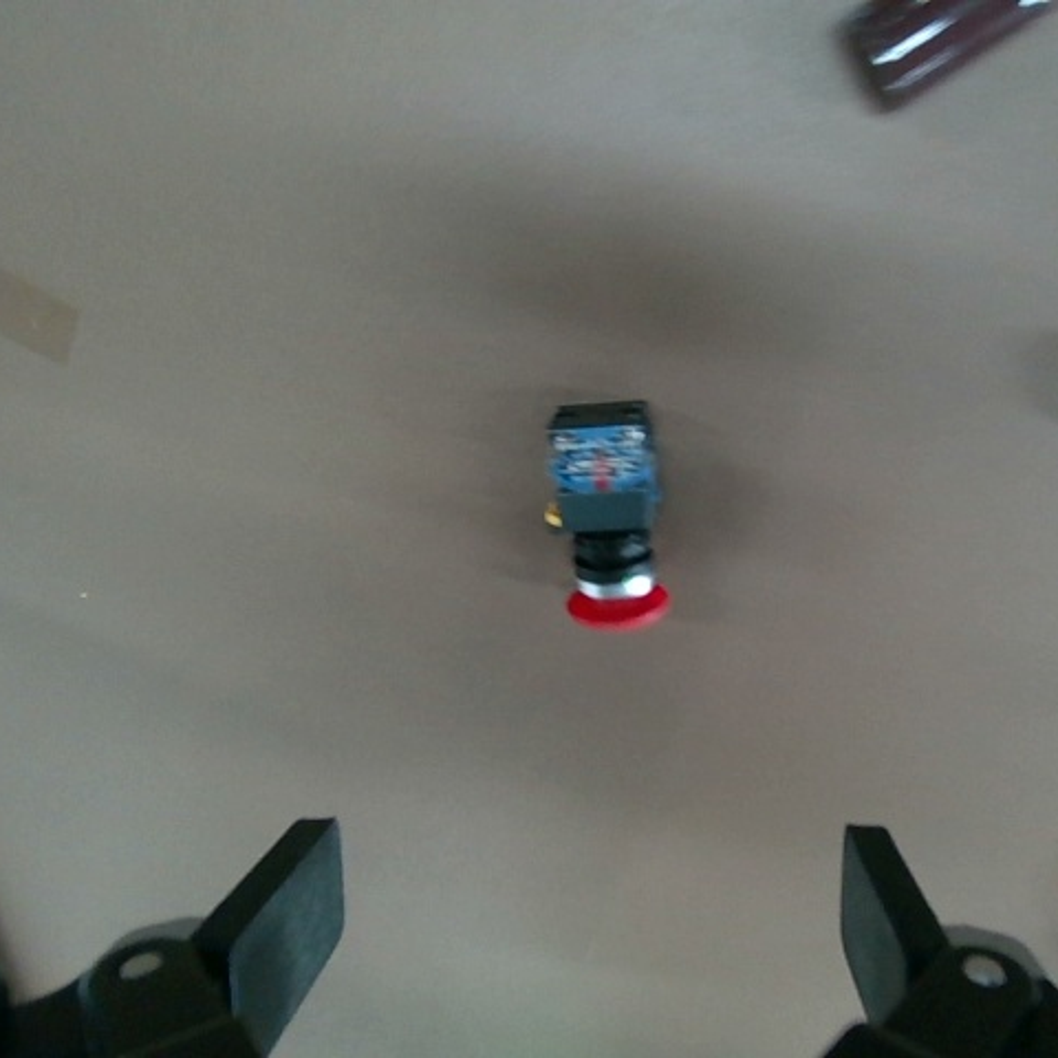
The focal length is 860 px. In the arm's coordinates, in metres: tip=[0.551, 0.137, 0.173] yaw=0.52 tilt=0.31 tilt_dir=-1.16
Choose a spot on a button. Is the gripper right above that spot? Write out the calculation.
Button: pixel (607, 519)
Where the gripper would land: (633, 530)
Offset right in the image ≈ -0.009 m
Offset up in the image ≈ 0.005 m
Image right, in the arm's axes = (cos(yaw), sin(yaw)) = (cos(0.52), sin(0.52)) = (0.868, 0.497)
Image up, in the arm's axes = (-sin(yaw), cos(yaw)) = (-0.497, 0.868)
Move = offset right * image right + offset up * image up = -0.009 * (0.868, 0.497) + 0.005 * (-0.497, 0.868) = (-0.010, 0.000) m
Target = tip + move = (0.551, 0.137) + (-0.010, 0.000) = (0.541, 0.137) m
Distance to move = sqrt((-0.010)^2 + 0.000^2) = 0.010 m
Lined up (within 0.02 m)? 0.010 < 0.02, so yes
